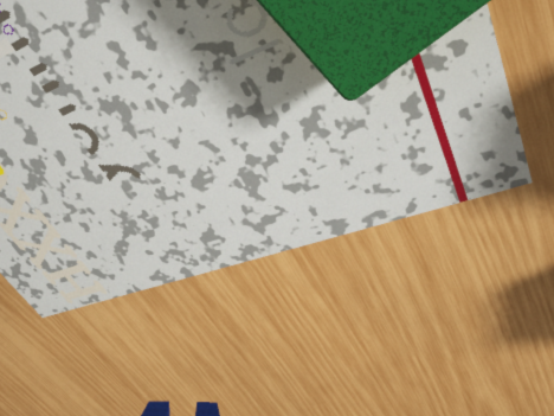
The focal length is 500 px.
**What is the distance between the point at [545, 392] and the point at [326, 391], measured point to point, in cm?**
10.8cm

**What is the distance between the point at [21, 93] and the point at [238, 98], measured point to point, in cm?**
8.7cm

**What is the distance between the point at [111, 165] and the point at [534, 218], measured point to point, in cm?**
17.0cm

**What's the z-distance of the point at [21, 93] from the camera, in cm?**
19.0cm

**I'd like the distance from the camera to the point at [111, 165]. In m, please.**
0.206m

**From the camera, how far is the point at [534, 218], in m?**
0.201m

